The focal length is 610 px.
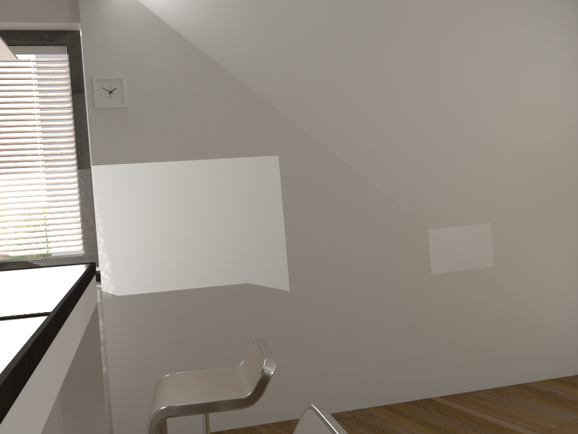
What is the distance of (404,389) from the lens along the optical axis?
3.99 meters

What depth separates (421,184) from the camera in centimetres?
399

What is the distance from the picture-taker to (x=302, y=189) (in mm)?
3802

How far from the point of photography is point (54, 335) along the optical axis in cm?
152

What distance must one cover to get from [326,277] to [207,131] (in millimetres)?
1164

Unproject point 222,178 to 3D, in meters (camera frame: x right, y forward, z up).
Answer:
(-0.40, 3.68, 0.23)

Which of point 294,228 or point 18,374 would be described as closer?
point 18,374

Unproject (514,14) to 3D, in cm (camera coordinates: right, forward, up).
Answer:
(152, 413, 137)

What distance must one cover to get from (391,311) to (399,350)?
0.27 m

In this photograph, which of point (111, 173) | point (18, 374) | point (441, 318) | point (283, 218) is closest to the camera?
point (18, 374)

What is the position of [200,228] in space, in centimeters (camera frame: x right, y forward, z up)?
(-53, 365, -7)

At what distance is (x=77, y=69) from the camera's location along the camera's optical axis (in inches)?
147

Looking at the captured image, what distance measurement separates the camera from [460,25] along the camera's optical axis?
4.04 metres

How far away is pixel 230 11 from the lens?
3677mm

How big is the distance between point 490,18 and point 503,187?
1136 mm

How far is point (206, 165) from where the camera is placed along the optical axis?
144 inches

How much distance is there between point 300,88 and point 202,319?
5.03 ft

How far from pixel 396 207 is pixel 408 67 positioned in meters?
0.91

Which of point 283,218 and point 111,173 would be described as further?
point 283,218

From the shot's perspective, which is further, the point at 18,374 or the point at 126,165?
the point at 126,165

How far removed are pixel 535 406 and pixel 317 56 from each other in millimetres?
2558

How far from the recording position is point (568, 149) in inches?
168

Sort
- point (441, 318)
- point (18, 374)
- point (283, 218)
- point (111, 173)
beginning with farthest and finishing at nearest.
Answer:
point (441, 318)
point (283, 218)
point (111, 173)
point (18, 374)
